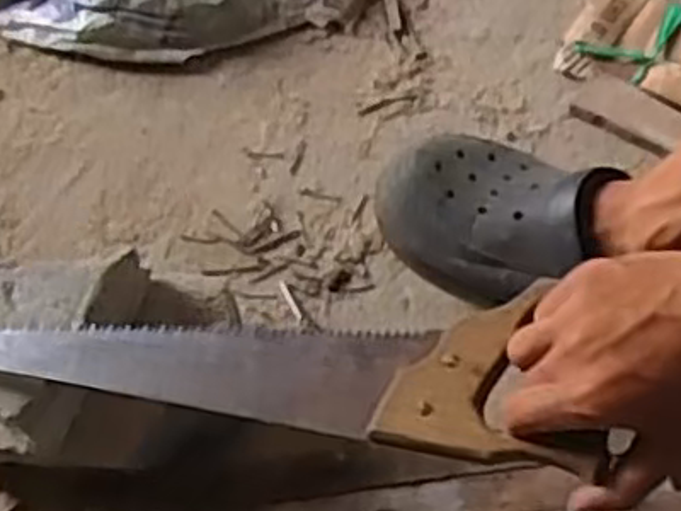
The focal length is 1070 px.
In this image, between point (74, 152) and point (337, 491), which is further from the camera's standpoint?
point (74, 152)

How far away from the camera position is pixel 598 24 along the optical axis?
33.77 inches

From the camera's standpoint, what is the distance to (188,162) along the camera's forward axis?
34.04 inches

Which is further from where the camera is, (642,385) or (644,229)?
(644,229)

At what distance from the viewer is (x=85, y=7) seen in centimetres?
89.3

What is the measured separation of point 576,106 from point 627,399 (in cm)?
43.0

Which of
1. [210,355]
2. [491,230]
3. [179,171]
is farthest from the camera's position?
[179,171]

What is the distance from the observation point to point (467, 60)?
888 millimetres

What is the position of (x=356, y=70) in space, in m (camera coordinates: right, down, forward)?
(0.014, -0.152, 0.885)

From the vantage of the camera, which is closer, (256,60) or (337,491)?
(337,491)

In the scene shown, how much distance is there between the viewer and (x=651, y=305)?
1.544 ft

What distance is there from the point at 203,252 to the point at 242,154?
0.296ft

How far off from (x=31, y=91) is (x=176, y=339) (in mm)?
398

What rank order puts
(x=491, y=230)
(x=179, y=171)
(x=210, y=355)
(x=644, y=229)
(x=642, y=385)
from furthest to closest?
(x=179, y=171), (x=491, y=230), (x=644, y=229), (x=210, y=355), (x=642, y=385)

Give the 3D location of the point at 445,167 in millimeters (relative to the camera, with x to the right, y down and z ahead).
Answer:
(73, -61, 746)

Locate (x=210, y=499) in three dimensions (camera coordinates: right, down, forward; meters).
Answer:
(-0.084, 0.159, 0.711)

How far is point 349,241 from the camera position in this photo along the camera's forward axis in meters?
0.817

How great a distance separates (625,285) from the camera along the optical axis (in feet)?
1.578

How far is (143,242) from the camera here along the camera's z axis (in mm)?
833

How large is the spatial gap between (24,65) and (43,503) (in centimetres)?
37.6

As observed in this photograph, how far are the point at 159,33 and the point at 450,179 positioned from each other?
296 mm

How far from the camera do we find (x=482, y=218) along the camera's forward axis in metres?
0.726

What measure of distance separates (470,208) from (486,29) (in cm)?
23.5
